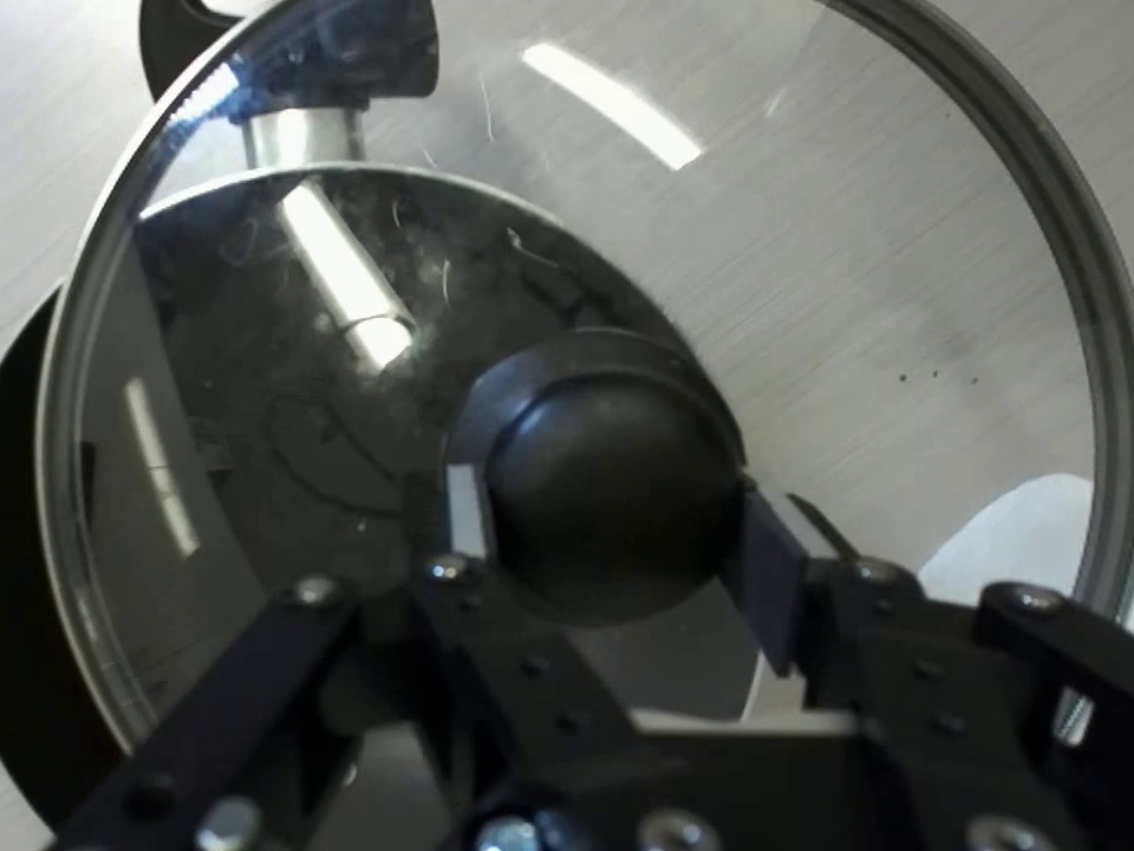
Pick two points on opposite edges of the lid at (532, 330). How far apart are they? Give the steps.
Actual size: about 23.3 cm
Endpoints: (43, 395), (1118, 253)
Size in the image = sqrt((1118 - 43)^2 + (395 - 253)^2) = 1084 px
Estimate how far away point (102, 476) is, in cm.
20.6
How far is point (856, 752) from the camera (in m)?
0.094
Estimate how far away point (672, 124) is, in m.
0.329
